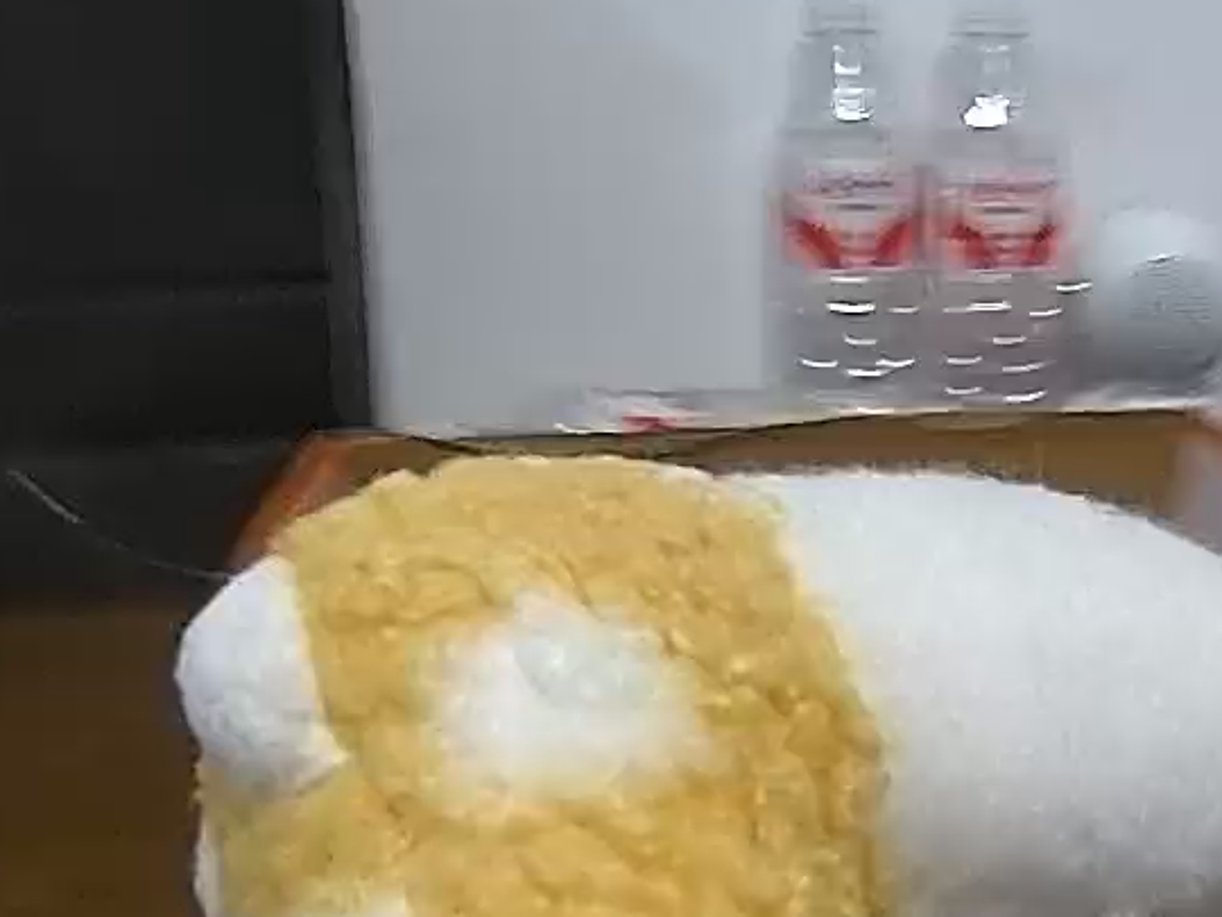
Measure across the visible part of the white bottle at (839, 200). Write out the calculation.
True size ~ 6.5 cm
Edge pixels: (770, 200), (919, 200)
Size in the image = 919 - 770 = 149 px
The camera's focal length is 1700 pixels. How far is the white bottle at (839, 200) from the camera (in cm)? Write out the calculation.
Distance from the camera = focal length * true size / size in the image = 1700 * 6.5 / 149 = 74.2 cm
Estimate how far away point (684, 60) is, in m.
0.73
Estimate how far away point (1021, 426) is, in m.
0.62
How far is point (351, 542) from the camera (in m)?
0.13
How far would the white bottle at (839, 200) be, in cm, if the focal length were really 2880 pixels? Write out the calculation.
Distance from the camera = focal length * true size / size in the image = 2880 * 6.5 / 149 = 125.6 cm
